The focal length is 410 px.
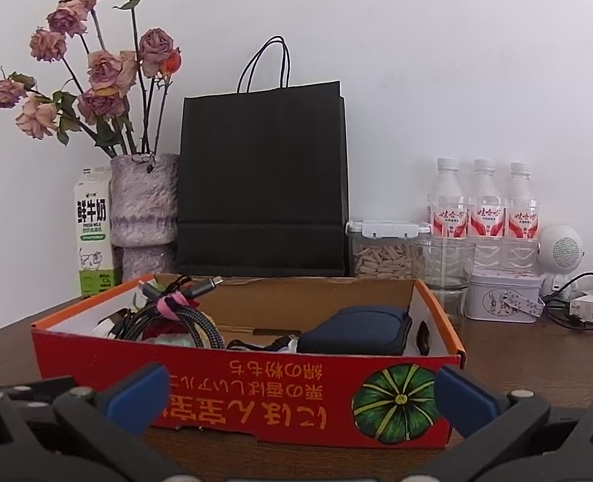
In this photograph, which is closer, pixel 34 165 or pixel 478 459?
pixel 478 459

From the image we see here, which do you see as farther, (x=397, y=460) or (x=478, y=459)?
(x=397, y=460)

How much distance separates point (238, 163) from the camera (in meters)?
0.586

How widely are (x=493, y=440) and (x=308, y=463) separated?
0.199 metres

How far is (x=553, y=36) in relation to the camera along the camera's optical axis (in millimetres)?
559

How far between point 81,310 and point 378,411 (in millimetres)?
283

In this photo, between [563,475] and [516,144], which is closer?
[563,475]

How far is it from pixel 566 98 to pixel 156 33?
0.678 meters

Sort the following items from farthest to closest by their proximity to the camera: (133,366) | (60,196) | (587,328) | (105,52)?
(60,196), (105,52), (587,328), (133,366)

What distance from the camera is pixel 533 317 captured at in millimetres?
485

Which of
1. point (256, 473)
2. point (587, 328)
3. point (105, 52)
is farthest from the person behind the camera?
point (105, 52)

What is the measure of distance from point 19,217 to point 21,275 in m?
0.140

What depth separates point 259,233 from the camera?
58.6 cm

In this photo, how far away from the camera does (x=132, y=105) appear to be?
0.655 meters

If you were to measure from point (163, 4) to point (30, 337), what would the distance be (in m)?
0.658

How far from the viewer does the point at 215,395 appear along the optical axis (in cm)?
25.3

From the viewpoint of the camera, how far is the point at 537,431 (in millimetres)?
70

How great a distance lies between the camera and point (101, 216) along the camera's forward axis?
0.658 metres

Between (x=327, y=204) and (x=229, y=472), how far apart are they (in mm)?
396

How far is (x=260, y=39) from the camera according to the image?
0.664m

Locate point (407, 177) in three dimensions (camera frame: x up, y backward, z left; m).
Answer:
(0.105, -0.642, -0.180)

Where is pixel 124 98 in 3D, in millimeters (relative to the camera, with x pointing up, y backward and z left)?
(216, -544, 255)

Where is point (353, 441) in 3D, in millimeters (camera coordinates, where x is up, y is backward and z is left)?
(-132, -244, -38)
